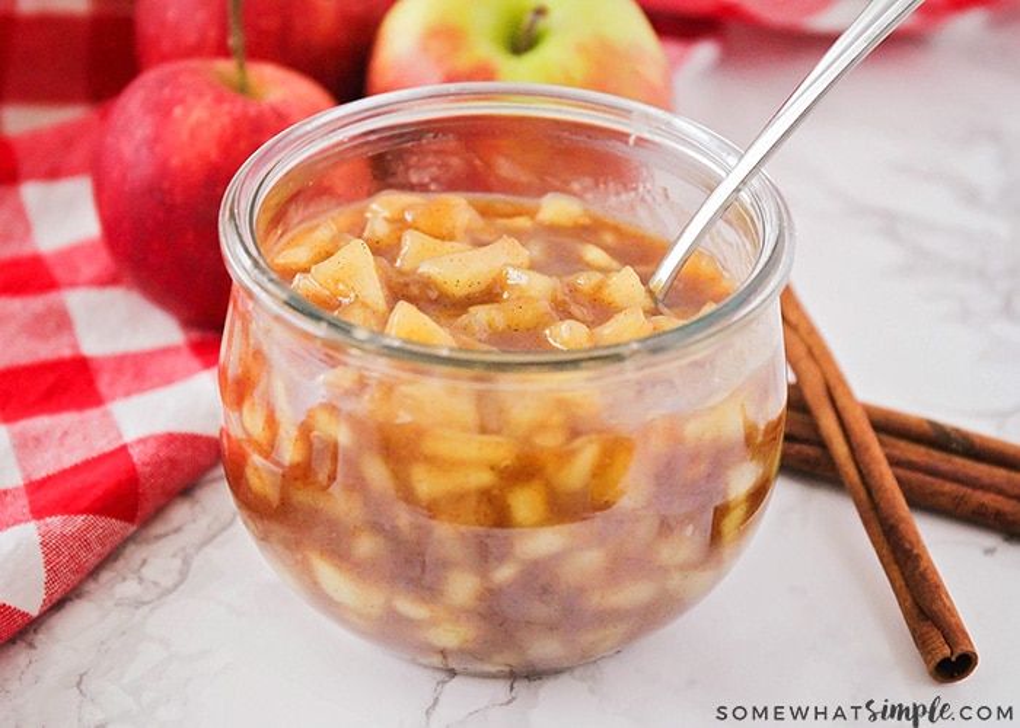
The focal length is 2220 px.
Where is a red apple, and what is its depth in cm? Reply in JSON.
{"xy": [187, 171], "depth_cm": 48.3}
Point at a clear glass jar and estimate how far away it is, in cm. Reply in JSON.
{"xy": [500, 411], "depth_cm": 35.5}
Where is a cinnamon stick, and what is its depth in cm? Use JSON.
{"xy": [876, 498], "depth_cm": 42.8}
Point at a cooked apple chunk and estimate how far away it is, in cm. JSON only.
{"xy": [472, 267], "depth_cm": 39.8}
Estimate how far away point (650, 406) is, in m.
0.361
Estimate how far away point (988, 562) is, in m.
0.429
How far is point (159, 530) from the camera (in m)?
0.434
